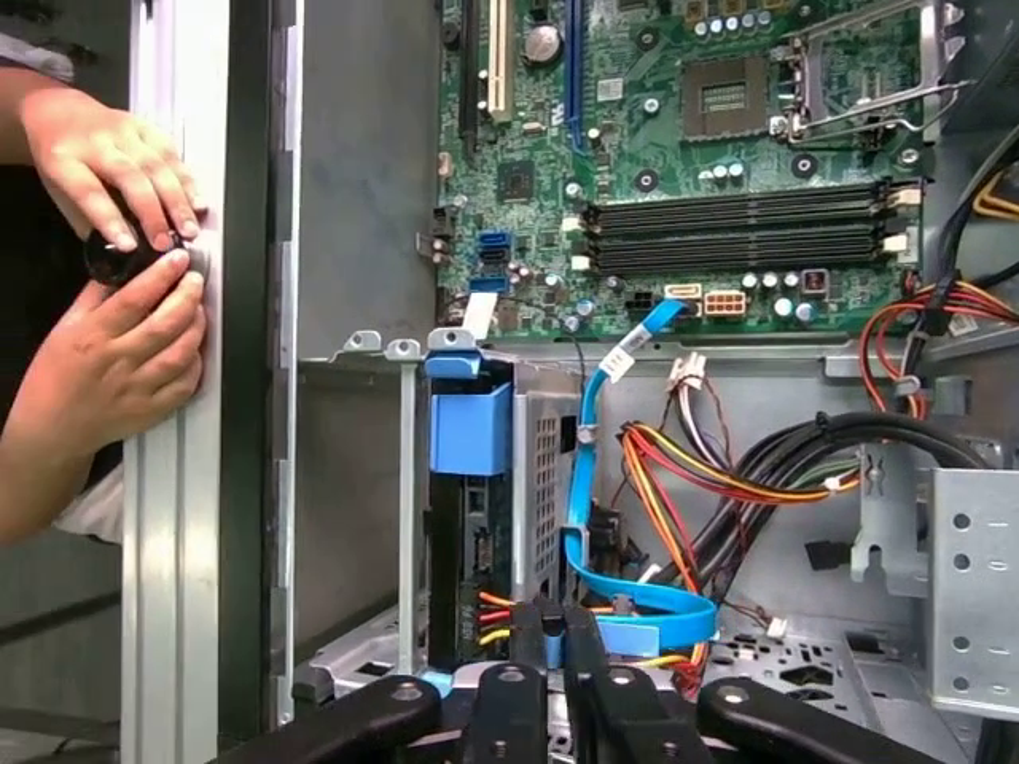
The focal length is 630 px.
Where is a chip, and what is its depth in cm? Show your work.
Pixel: (515, 182)
Endpoints: (515, 161), (515, 201)
Apparent size = 201 - 161 = 40 px
Physical size ~ 2.2 cm
Distance = focal length * physical size / apparent size = 630 * 2.2 / 40 = 34.6 cm
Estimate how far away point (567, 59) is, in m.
0.331
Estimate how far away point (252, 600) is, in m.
0.214
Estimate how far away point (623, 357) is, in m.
0.278
